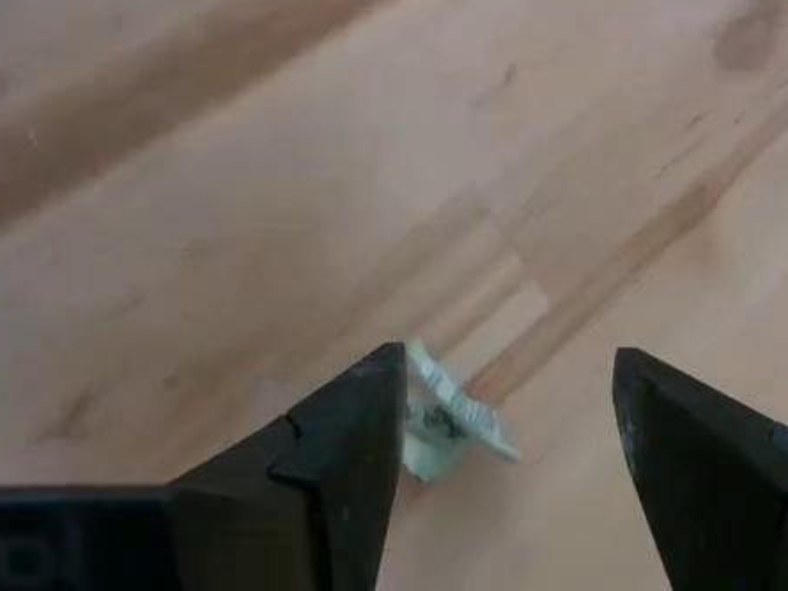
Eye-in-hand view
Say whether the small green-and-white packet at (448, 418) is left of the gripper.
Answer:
Yes
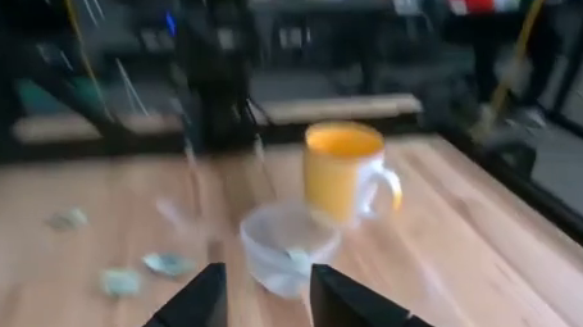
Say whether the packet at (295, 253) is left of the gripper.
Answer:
No
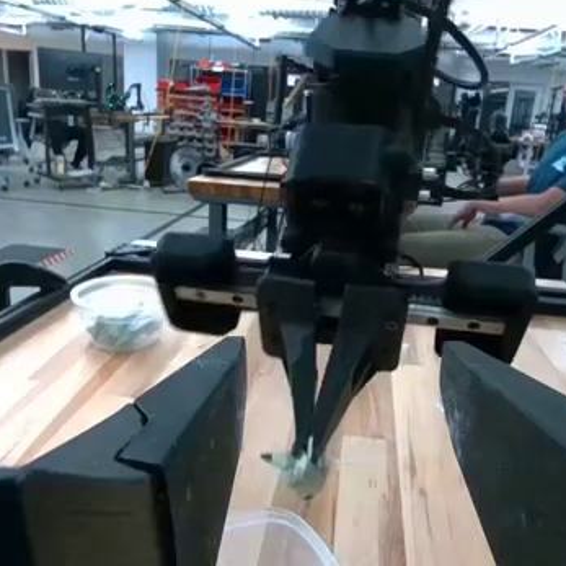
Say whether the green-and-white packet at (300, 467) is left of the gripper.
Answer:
Yes
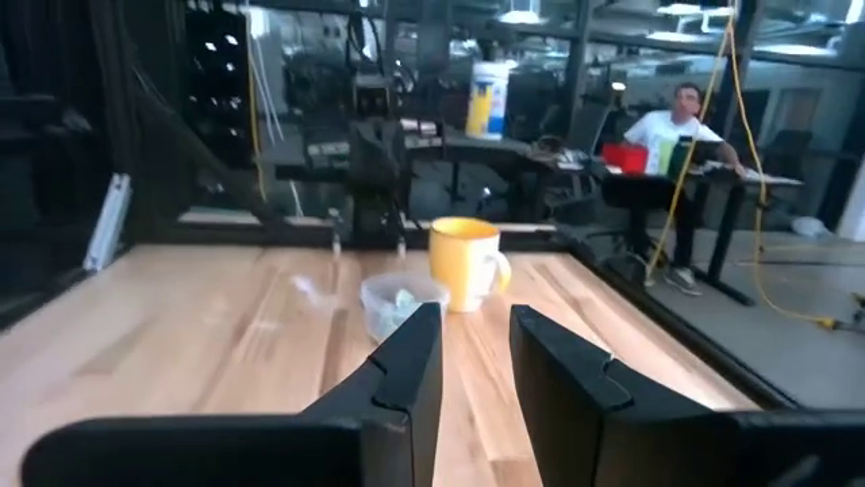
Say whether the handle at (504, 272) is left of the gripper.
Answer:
No
